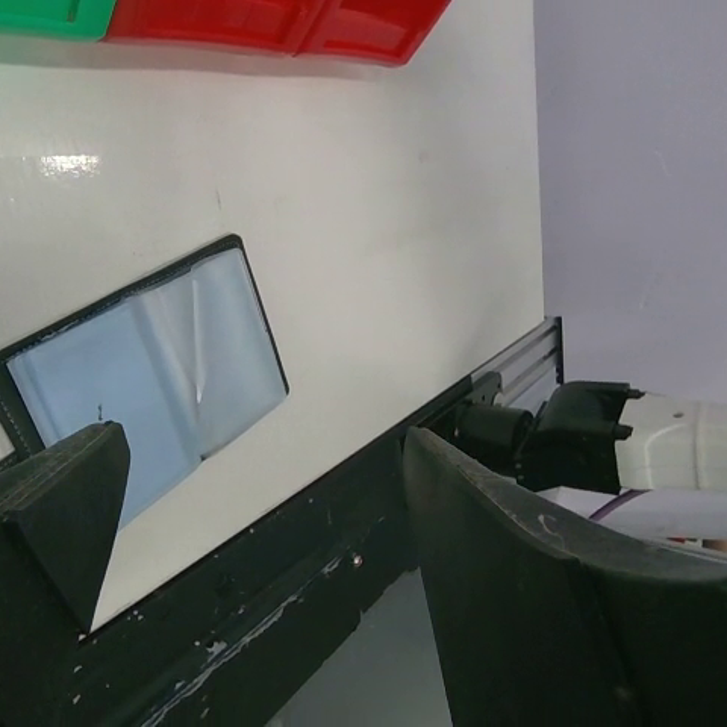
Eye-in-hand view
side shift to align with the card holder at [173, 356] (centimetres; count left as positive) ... 5.1
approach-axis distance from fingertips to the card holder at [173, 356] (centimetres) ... 10.9
